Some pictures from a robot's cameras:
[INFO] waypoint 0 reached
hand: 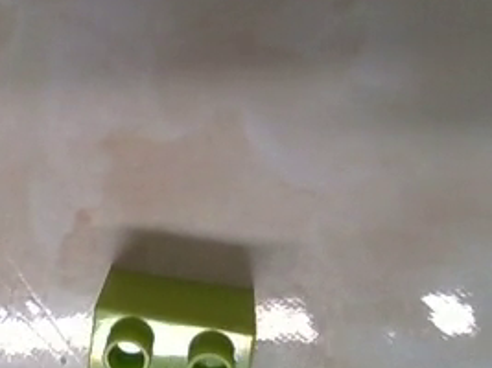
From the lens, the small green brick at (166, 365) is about 14.1cm away.
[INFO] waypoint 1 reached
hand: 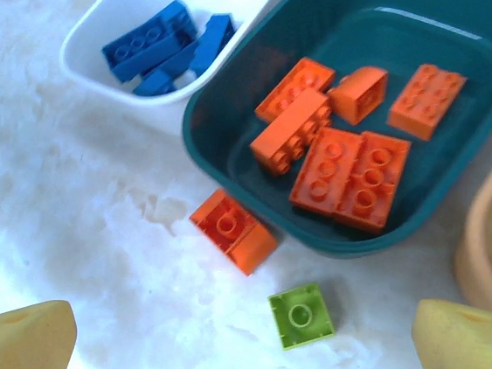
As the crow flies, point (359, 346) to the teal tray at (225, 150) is 16.7cm.
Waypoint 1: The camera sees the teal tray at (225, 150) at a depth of 27.4cm.
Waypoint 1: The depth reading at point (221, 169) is 26.6cm.
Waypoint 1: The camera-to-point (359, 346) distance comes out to 20.8cm.
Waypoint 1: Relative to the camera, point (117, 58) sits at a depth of 30.3cm.
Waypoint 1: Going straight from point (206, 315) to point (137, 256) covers 7.4cm.
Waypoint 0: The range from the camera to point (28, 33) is 14.1cm.
